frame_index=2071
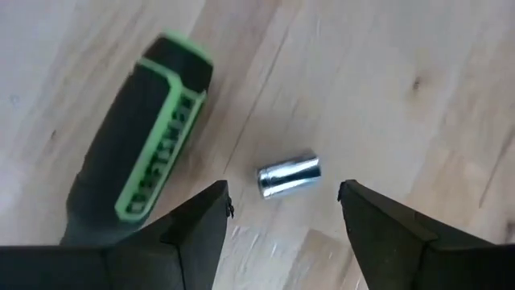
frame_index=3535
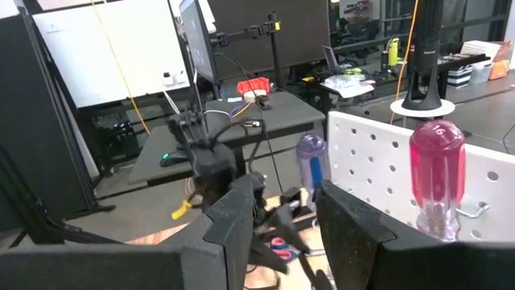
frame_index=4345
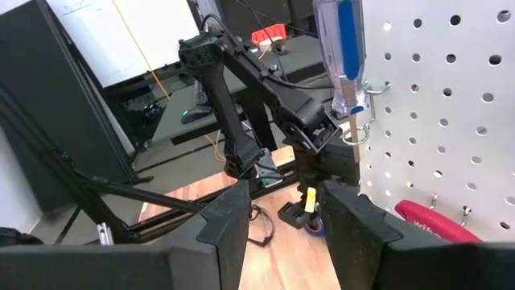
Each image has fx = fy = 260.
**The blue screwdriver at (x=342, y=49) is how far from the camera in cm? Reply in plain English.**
The distance between the lens and the blue screwdriver at (x=342, y=49) is 17.2 centimetres.

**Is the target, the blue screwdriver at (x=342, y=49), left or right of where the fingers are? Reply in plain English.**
Compared with the jaws, the blue screwdriver at (x=342, y=49) is off to the right.

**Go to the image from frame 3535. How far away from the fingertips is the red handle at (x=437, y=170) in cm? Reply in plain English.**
The red handle at (x=437, y=170) is located 7.9 centimetres from the end effector's fingertips.

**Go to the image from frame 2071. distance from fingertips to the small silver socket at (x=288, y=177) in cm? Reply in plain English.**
The straight-line distance between the gripper tips and the small silver socket at (x=288, y=177) is 1.2 centimetres.

